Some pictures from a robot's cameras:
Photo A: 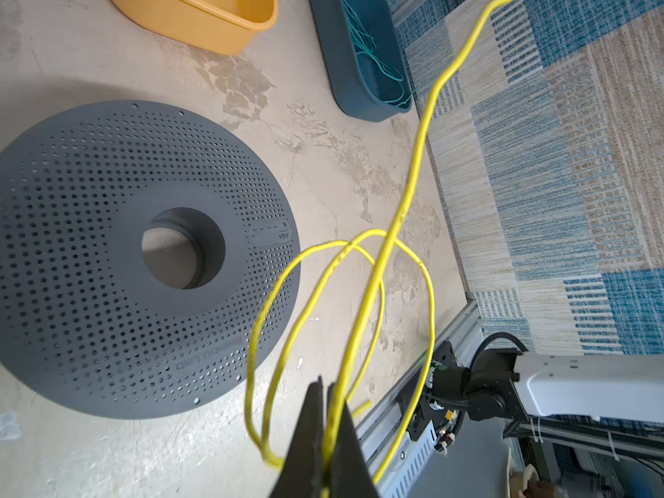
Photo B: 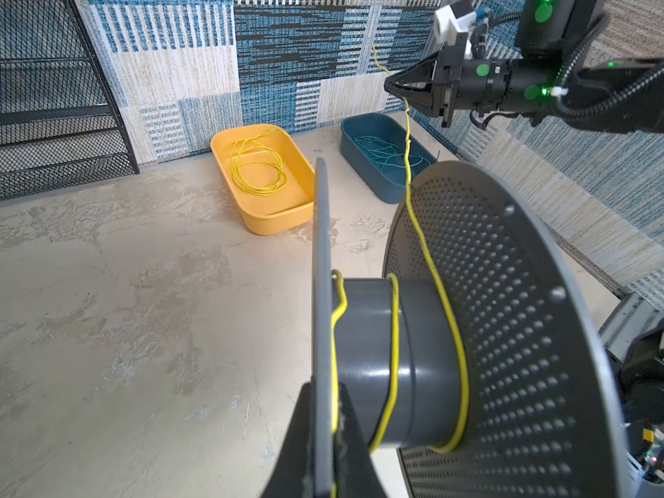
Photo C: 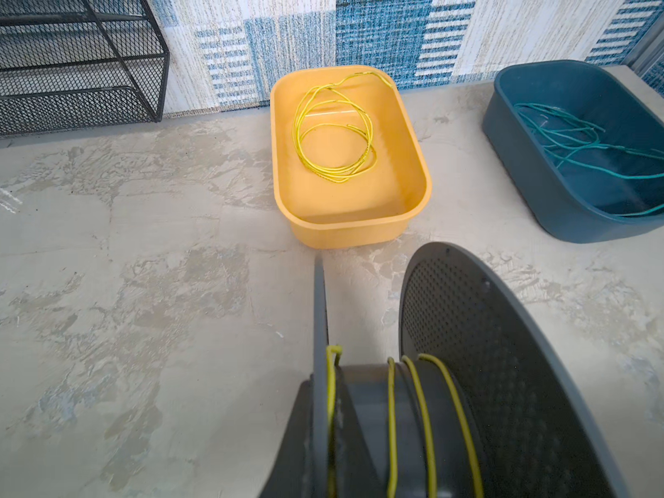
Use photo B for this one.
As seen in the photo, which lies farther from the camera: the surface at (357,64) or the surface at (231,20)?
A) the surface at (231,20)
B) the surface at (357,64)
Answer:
B
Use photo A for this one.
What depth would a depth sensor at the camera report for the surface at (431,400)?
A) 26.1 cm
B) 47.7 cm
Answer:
B
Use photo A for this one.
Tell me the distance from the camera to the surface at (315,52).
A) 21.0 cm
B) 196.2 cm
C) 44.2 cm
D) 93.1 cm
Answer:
C
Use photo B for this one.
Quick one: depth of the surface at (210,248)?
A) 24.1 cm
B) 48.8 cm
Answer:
B
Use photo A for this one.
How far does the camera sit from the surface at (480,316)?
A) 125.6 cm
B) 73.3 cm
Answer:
B
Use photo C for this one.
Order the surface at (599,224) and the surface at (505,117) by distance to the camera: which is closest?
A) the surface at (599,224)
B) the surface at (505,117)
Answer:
A
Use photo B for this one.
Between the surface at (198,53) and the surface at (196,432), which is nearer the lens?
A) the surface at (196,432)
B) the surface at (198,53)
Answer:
A
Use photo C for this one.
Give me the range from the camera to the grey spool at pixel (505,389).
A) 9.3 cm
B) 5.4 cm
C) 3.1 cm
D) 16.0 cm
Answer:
A
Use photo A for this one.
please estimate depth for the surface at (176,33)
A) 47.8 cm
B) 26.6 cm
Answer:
B
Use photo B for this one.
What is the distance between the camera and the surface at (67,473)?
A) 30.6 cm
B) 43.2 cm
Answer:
A
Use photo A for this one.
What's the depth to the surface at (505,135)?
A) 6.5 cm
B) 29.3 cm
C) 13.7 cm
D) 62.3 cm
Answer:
D
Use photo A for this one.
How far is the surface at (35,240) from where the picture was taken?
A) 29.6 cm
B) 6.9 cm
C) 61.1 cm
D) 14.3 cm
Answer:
D
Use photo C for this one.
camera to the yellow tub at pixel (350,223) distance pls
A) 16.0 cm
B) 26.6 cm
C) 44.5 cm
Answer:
B
